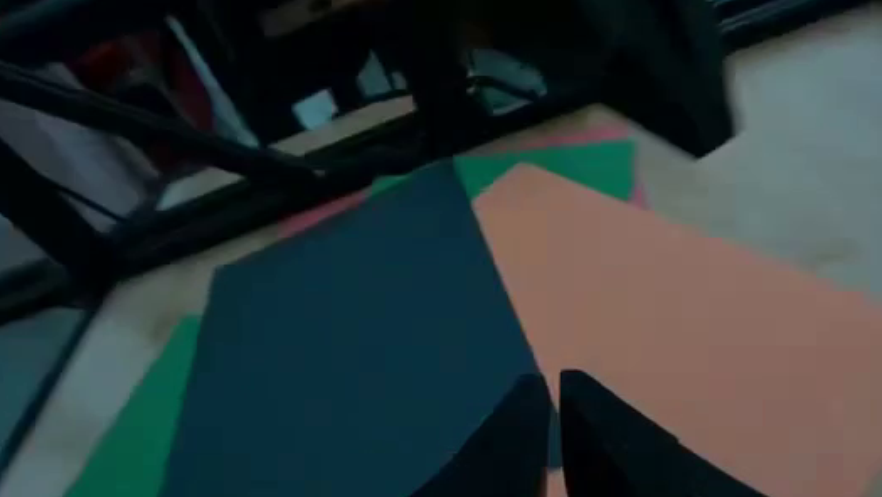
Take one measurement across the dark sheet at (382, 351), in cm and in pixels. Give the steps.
Real span: about 22.3 cm
Endpoints: (171, 453), (503, 293)
Apparent span = sqrt((503 - 171)^2 + (453 - 293)^2) = 369 px
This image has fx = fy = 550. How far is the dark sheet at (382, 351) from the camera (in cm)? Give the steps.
Depth = focal length * real span / apparent span = 550 * 22.3 / 369 = 33.2 cm
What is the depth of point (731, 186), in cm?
34.2
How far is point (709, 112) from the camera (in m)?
0.142
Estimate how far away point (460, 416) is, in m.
0.282
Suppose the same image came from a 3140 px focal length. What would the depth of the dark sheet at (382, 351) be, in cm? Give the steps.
Depth = focal length * real span / apparent span = 3140 * 22.3 / 369 = 189.8 cm
